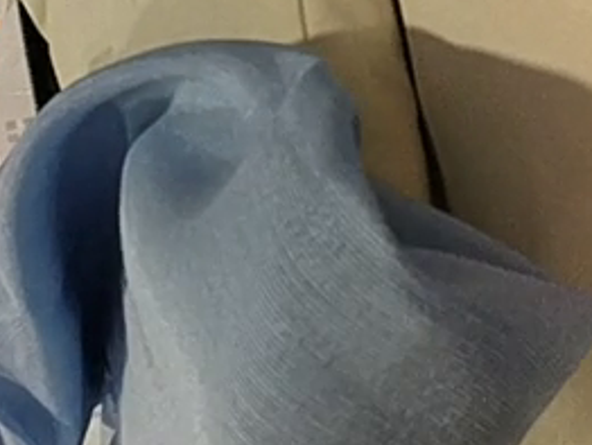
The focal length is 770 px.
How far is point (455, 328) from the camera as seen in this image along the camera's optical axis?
79 millimetres

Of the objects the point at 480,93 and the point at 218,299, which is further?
the point at 480,93

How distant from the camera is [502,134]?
109 mm

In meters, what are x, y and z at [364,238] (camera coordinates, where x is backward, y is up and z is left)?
(-0.084, -0.002, -0.007)

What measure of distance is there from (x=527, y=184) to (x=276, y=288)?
0.142ft

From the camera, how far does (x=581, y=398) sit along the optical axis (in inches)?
4.09

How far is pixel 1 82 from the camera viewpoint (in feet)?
1.78

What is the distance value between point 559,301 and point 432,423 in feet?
0.07

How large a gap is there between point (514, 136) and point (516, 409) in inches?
1.72

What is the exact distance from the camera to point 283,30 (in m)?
0.13

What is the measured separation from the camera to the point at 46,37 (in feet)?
1.01

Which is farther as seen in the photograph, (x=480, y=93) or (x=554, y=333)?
(x=480, y=93)

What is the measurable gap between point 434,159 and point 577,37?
3.5 centimetres

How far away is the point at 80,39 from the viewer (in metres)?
0.25

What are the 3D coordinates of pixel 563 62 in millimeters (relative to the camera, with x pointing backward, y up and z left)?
(-99, 21, -36)

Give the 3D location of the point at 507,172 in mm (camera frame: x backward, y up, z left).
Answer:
(-109, 7, -31)

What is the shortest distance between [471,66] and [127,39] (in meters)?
0.12

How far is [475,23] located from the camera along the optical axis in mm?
108

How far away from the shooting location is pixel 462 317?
0.08m
